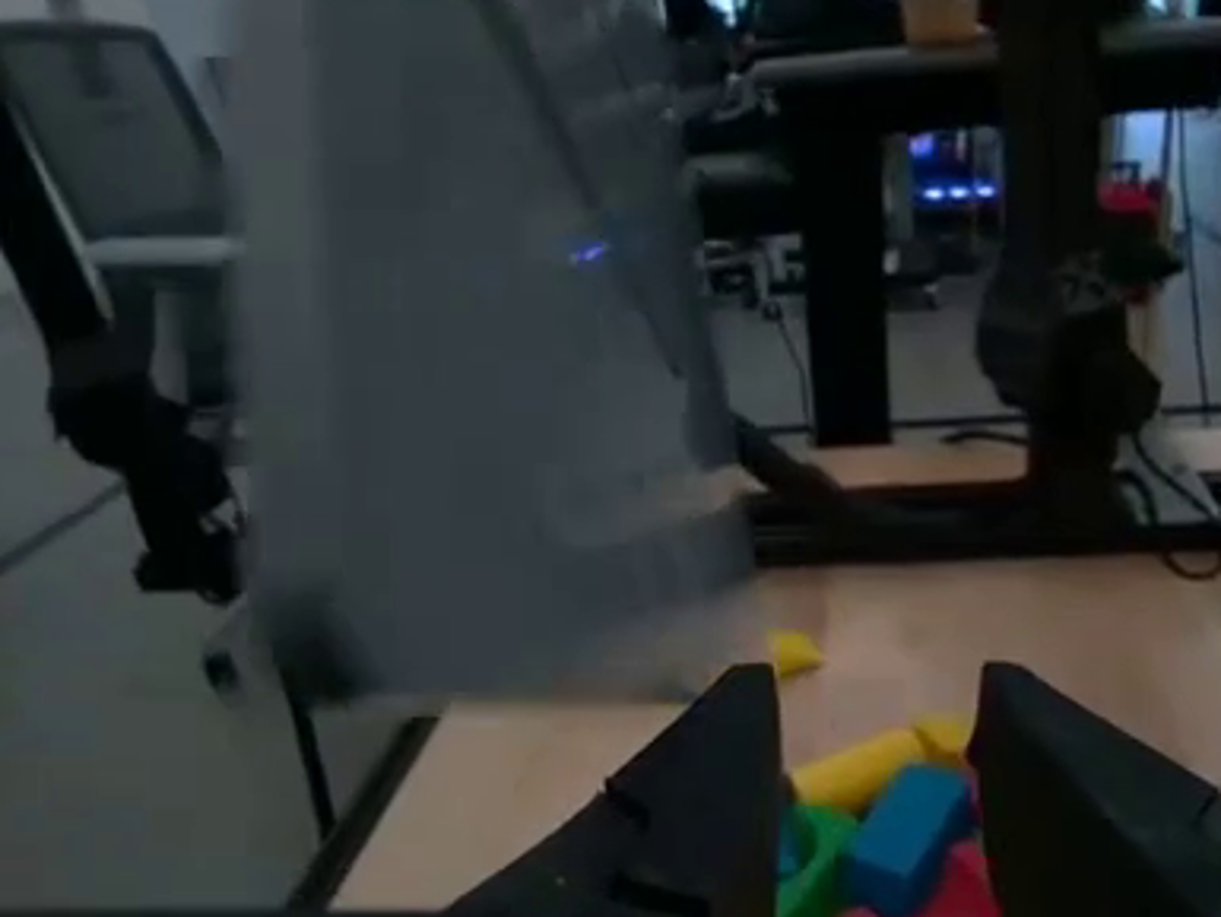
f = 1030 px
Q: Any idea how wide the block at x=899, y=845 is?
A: About 1.4 inches.
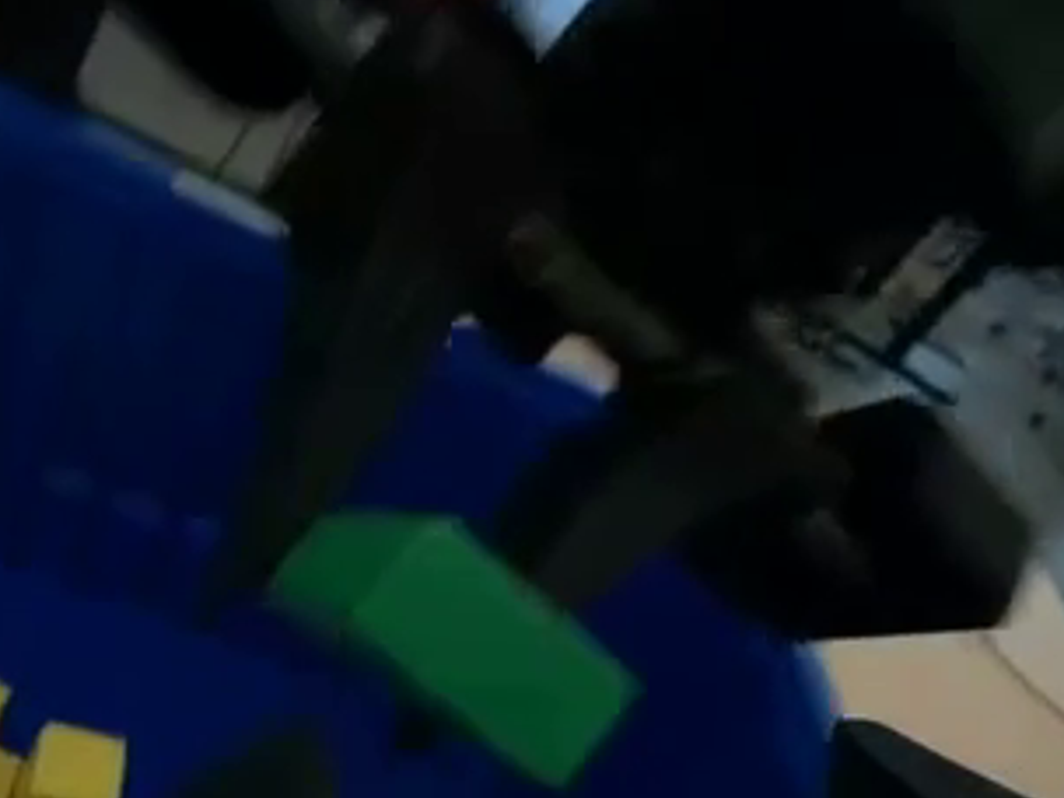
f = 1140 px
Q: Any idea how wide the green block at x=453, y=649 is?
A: About 0.7 inches.
